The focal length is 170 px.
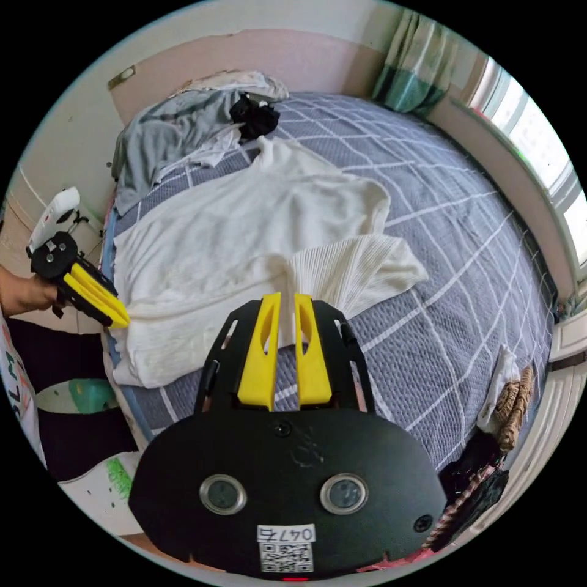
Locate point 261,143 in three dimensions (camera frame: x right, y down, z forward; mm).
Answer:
(-91, -406, 342)

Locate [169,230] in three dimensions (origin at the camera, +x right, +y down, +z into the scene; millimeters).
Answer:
(-247, -128, 268)

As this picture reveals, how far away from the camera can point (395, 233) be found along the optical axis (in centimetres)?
30.4

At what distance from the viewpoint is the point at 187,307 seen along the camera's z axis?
0.732 feet

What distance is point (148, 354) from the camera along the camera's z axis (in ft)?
0.622

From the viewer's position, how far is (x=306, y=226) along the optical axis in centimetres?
28.9

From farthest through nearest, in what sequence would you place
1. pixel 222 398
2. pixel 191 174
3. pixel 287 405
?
pixel 191 174
pixel 287 405
pixel 222 398

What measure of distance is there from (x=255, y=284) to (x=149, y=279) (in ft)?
0.648

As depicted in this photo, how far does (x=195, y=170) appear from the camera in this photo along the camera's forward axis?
0.317 meters

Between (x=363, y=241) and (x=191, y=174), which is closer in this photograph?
(x=363, y=241)

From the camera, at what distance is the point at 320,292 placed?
24.2 centimetres

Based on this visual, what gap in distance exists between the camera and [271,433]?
0.141 ft

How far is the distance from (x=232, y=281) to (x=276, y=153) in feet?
1.138

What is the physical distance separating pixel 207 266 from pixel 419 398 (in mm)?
416

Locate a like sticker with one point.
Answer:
(285, 533)

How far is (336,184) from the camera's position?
0.978 ft

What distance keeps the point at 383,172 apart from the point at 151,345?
24.68 inches

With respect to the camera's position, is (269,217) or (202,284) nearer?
(202,284)
